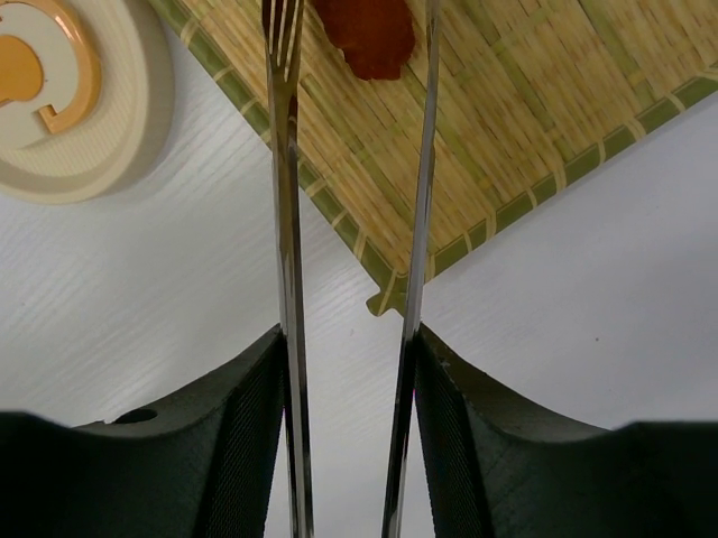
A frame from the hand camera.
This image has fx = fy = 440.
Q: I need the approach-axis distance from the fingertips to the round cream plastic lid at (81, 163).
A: ~8.5 centimetres
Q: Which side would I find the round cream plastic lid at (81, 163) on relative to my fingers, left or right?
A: Left
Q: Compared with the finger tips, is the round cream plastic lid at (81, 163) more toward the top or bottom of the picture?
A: Top
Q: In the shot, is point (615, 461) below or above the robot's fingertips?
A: Below
